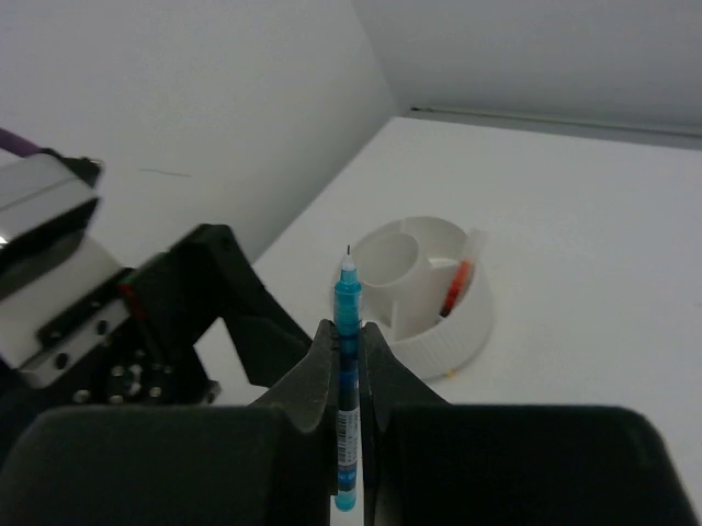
| closer: the point at (x=132, y=274) or the point at (x=665, y=286) | The point at (x=132, y=274). |
| the point at (x=516, y=307) camera depth | 43 cm. |
| the point at (x=132, y=274)–the point at (x=665, y=286) distance | 42 cm. |
